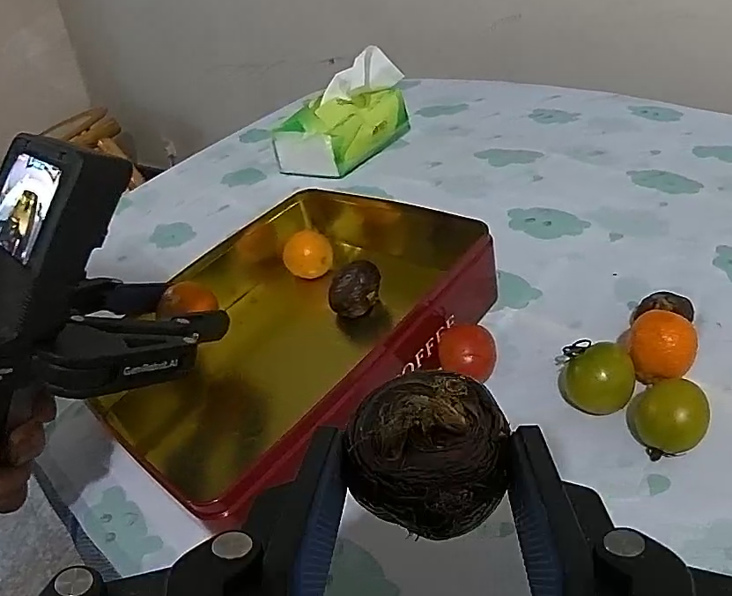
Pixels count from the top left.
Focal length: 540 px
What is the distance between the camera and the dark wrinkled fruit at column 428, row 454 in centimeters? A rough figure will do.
~11cm.
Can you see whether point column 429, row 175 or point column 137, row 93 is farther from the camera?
Point column 137, row 93.
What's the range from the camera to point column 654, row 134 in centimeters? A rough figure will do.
~50cm.
